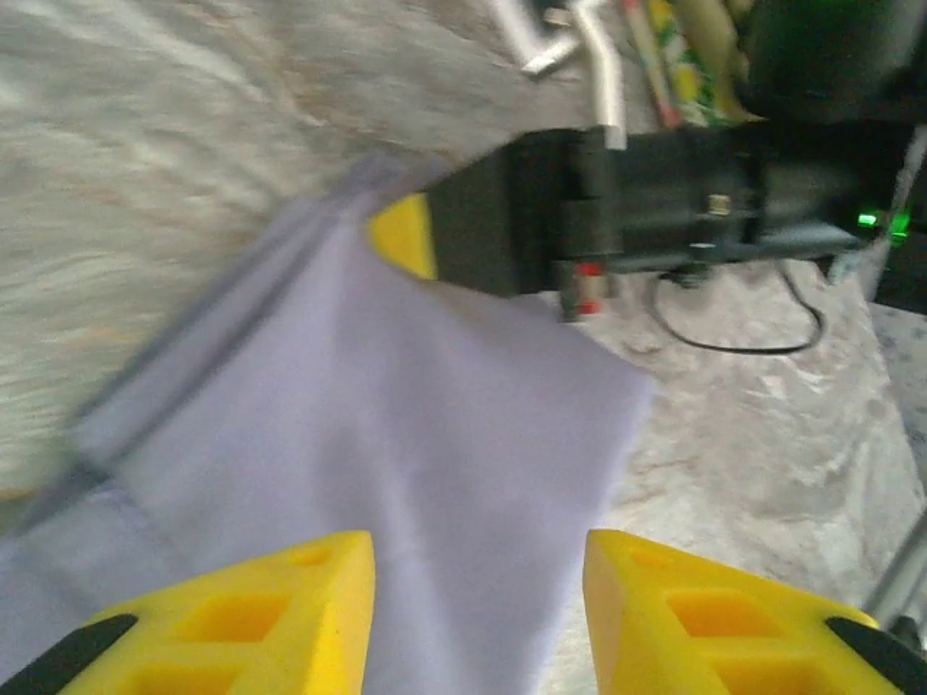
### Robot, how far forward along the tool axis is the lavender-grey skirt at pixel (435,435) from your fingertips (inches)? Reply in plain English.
I'd say 5.4 inches.

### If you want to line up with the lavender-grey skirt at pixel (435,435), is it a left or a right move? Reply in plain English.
Left.

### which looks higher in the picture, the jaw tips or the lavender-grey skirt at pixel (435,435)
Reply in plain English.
The lavender-grey skirt at pixel (435,435) is higher in the picture.

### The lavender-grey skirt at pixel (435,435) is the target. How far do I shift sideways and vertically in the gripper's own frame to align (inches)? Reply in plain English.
The gripper should go 0.7 inches left and 2.7 inches down.

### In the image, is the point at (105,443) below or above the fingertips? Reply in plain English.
In the image, the point at (105,443) is above the fingertips.

